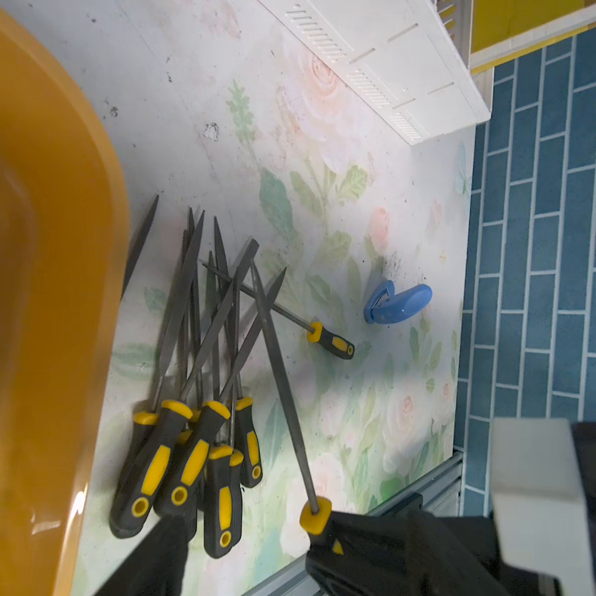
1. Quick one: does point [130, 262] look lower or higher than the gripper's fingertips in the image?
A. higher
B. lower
A. higher
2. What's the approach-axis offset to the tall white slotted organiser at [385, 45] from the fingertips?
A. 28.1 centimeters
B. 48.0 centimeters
A. 28.1 centimeters
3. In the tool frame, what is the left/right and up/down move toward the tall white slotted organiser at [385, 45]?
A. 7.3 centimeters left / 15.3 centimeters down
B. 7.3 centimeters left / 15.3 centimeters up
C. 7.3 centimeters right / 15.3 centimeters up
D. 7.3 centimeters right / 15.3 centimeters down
C. 7.3 centimeters right / 15.3 centimeters up
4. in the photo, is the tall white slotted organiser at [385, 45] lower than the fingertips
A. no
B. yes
A. no
